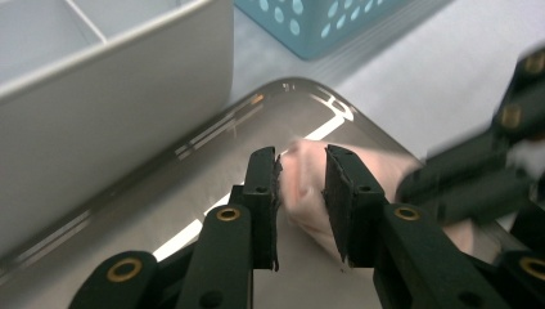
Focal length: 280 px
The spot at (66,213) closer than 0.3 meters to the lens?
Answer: yes
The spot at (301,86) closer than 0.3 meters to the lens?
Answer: yes
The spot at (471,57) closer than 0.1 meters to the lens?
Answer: no
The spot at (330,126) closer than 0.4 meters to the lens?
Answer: yes
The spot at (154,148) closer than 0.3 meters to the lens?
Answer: yes
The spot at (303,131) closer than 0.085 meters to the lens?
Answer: no
